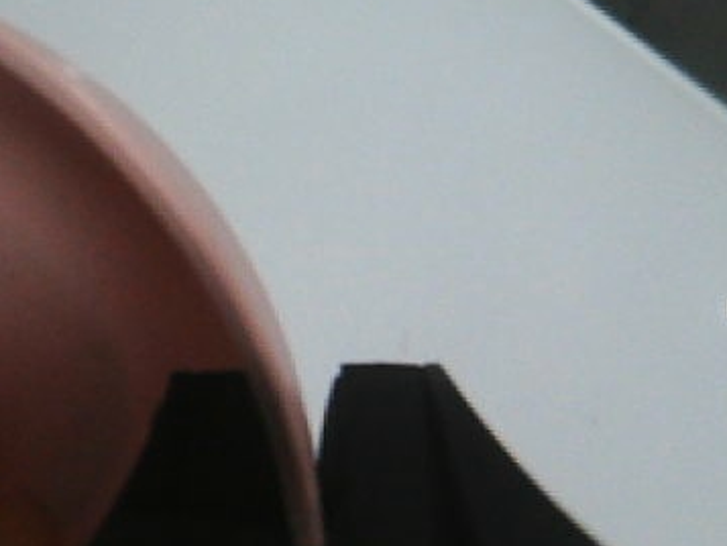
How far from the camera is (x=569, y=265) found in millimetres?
502

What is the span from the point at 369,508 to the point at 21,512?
8.3 centimetres

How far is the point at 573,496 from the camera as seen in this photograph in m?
0.425

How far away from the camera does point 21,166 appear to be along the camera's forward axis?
0.452 ft

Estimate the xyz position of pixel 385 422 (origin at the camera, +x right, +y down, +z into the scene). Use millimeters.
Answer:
(2, 16, 110)

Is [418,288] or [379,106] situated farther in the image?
[379,106]

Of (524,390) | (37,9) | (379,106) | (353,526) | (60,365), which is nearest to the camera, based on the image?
(353,526)

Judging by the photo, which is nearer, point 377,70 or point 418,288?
point 418,288

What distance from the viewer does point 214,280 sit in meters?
0.118

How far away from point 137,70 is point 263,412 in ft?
1.317

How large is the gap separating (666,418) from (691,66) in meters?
0.448

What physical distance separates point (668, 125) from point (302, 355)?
0.299m

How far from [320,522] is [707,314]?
0.456 metres

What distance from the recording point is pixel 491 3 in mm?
613

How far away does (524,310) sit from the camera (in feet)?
1.557

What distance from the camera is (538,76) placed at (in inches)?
23.05

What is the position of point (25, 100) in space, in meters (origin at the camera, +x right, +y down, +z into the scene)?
(-0.045, -0.023, 0.128)

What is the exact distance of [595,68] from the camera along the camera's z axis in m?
0.609

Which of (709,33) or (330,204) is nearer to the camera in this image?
(330,204)

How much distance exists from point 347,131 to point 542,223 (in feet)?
0.356

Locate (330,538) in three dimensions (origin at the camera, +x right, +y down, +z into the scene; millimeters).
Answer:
(-3, 24, 93)

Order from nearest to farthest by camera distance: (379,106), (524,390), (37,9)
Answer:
(524,390) < (37,9) < (379,106)

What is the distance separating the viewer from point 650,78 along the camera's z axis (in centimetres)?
62.2
